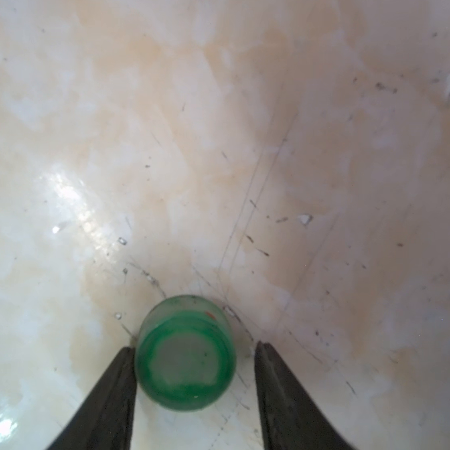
Let me know the depth of the green jar.
86 millimeters.
Would a 16 millimeters slot accommodate the green jar widthwise? True or false?
False.
